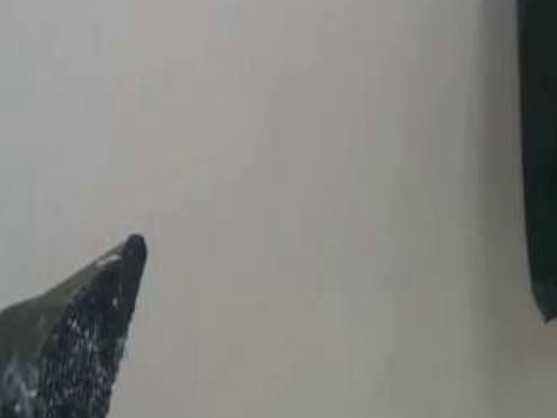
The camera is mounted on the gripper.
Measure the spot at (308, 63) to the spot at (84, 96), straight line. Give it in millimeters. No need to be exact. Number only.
199

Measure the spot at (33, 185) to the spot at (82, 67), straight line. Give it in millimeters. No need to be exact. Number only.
102

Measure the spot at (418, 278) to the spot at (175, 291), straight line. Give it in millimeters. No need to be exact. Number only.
237

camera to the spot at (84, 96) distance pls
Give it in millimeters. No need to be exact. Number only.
496

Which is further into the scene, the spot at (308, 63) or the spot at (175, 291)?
spot at (175, 291)

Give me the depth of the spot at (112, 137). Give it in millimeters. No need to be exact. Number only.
505

